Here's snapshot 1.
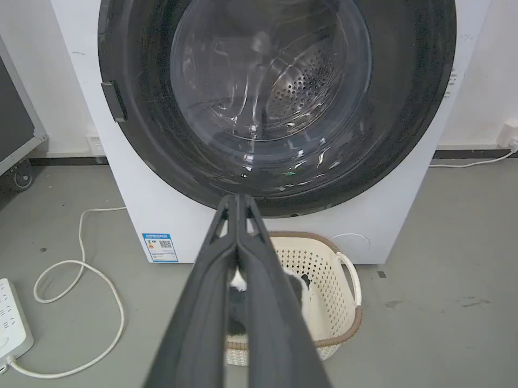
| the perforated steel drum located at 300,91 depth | 44.1 centimeters. |
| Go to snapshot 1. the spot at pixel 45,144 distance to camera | 106.8 centimeters. |
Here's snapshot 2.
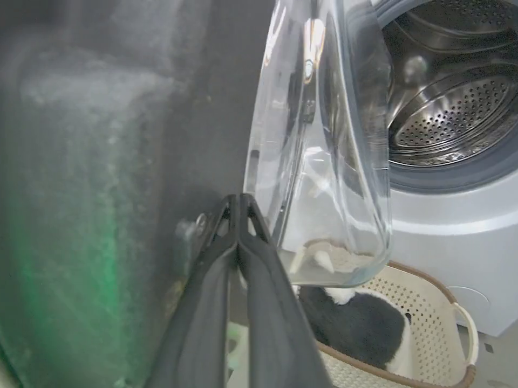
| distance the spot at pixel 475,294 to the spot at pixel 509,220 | 18.1 centimeters. |
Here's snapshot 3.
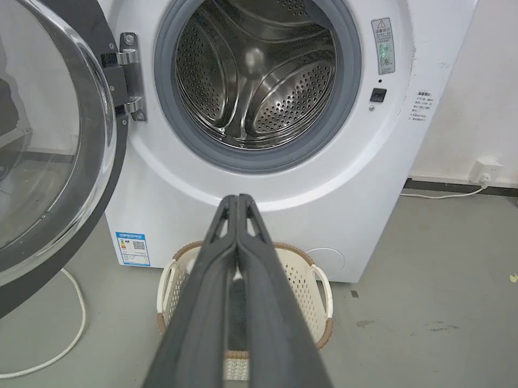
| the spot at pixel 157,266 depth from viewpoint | 64.3 centimeters. |
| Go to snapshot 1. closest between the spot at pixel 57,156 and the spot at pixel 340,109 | The spot at pixel 340,109. |
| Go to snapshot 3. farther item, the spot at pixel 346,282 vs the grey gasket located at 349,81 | The spot at pixel 346,282. |
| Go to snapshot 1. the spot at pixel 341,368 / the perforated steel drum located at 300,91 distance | 52.7 centimeters. |
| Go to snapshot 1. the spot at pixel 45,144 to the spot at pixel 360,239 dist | 128.1 centimeters. |
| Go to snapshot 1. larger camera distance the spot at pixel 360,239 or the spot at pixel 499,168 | The spot at pixel 499,168. |
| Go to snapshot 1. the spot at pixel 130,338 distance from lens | 56.1 centimeters. |
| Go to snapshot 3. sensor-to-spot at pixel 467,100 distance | 95.2 centimeters. |
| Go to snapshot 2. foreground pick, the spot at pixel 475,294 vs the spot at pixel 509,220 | The spot at pixel 509,220. |
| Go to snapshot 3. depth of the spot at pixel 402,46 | 39.6 centimeters. |
